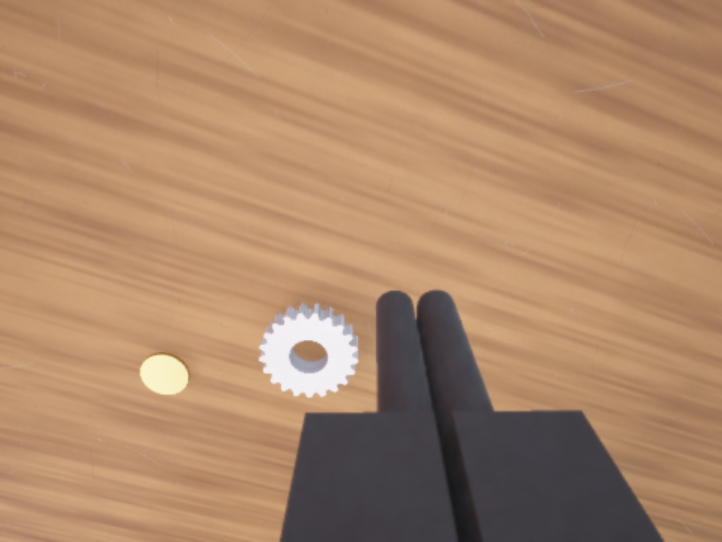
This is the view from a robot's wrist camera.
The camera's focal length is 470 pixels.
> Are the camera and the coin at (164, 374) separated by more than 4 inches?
yes
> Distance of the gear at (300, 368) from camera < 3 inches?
no
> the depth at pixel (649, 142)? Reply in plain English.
The camera is 6.4 inches from pixel (649, 142).
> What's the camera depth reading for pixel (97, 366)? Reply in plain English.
I'd estimate 7.7 inches.
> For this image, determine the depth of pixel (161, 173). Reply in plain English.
Looks like 6.5 inches.
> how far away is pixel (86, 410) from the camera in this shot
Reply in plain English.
The depth is 8.1 inches.
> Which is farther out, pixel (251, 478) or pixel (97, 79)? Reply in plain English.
The more distant is pixel (251, 478).
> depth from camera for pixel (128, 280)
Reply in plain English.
Around 7.2 inches.
